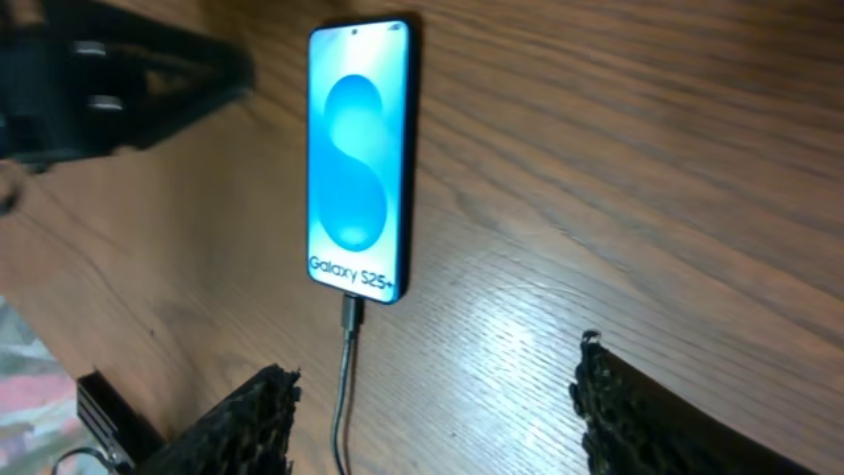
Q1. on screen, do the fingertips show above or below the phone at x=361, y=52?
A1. below

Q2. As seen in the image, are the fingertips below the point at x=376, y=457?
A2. no

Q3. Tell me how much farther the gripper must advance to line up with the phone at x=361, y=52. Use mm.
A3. 183

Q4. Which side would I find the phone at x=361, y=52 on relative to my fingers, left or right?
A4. left

